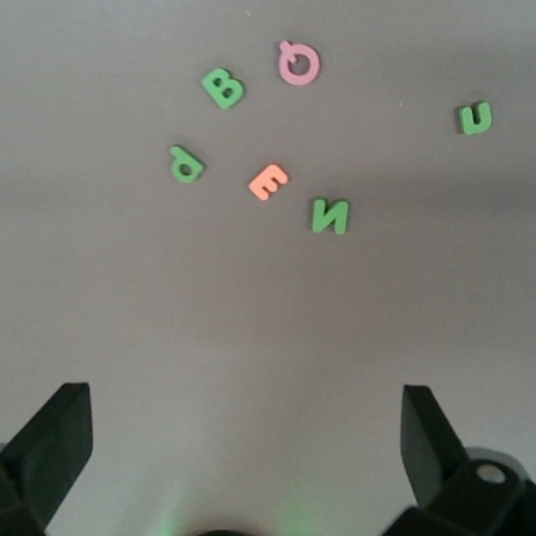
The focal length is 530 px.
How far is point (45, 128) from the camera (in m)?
0.466
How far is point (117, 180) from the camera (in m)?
0.481
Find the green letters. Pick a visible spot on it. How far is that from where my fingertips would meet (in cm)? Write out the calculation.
Where the fingertips would meet: at (246, 414), depth ~ 16.4 cm
Green letters: at (222, 90), depth ~ 44.3 cm
Forward = object depth - fingertip depth = 44.3 - 16.4 = 27.9 cm
Right of the fingertips ~ -3.7 cm
Down from the fingertips ~ -16.7 cm
Total distance = sqrt(forward**2 + right**2 + down**2) = sqrt(27.9**2 + (-3.7)**2 + (-16.7)**2) = 32.7 cm
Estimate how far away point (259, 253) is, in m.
0.502
